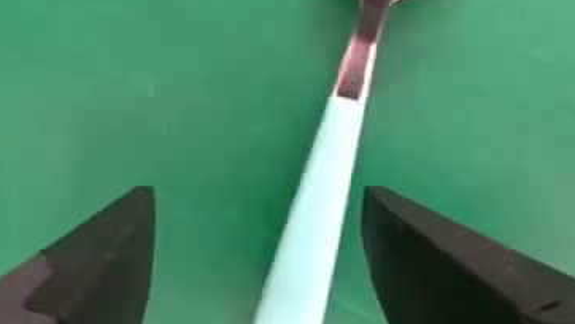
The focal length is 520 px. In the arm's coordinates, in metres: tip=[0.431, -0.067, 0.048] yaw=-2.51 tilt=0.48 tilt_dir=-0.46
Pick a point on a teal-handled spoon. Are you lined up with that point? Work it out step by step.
Teal-handled spoon: at (353, 145)
Going straight down, the gripper lands at: (289, 198)
Error right in the image: about 0.017 m
Error up in the image: about 0.015 m
Image right, in the arm's axes = (cos(yaw), sin(yaw)) = (cos(-2.51), sin(-2.51)) = (-0.807, -0.590)
Image up, in the arm's axes = (-sin(yaw), cos(yaw)) = (0.590, -0.807)
Move = error right * image right + error up * image up = 0.017 * (-0.807, -0.590) + 0.015 * (0.590, -0.807) = (-0.005, -0.022) m
New position = tip + move = (0.431, -0.067) + (-0.005, -0.022) = (0.426, -0.089) m
Length of the move = sqrt((-0.005)^2 + (-0.022)^2) = 0.023 m
Lined up (within 0.02 m)? 0.023 >= 0.02, so no
